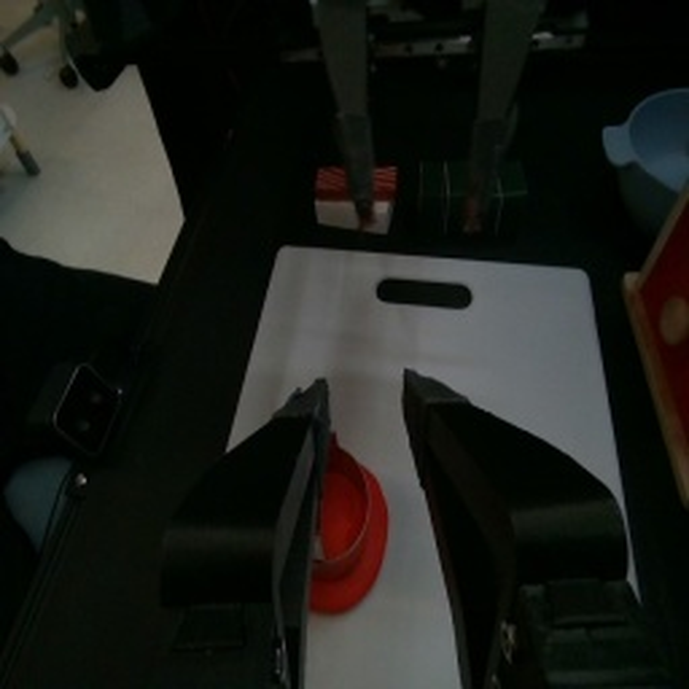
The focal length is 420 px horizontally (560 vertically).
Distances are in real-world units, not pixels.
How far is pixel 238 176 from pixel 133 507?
305 mm

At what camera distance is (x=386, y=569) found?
27.0 centimetres

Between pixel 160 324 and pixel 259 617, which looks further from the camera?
pixel 160 324

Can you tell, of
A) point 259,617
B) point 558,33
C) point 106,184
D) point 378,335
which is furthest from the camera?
point 106,184

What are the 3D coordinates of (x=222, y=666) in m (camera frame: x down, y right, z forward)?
(0.037, -0.019, 0.064)

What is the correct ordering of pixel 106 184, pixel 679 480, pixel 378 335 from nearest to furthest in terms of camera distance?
1. pixel 679 480
2. pixel 378 335
3. pixel 106 184

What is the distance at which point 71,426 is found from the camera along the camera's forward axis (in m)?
0.303

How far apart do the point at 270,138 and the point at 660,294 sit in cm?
42.6

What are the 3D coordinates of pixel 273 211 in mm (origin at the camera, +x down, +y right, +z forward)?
(-108, -77, 455)

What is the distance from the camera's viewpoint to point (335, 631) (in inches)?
10.03

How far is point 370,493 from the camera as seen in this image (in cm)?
25.9

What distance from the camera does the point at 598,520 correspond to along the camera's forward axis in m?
0.071

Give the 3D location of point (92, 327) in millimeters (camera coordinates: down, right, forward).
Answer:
(-15, -278, 462)

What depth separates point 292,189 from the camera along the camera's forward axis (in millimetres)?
470

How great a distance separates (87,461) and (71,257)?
4.751 feet

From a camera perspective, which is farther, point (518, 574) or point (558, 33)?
point (558, 33)

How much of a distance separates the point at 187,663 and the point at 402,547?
0.228 meters

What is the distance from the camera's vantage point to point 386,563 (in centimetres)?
27.1

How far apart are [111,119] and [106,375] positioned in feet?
6.589

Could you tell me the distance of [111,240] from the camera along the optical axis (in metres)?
1.524

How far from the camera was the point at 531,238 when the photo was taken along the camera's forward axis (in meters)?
0.388

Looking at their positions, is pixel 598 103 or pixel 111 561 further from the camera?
pixel 598 103

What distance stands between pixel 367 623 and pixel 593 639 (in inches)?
8.41
